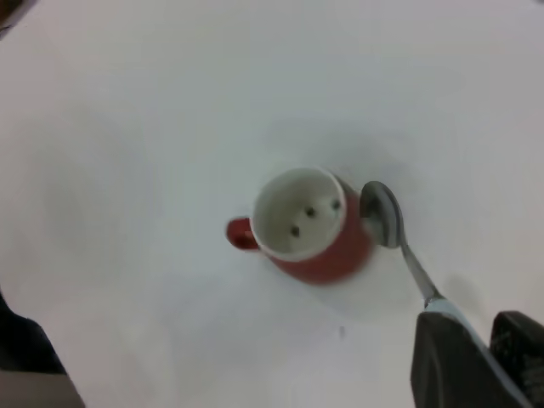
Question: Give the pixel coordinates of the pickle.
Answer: Pickle not found.

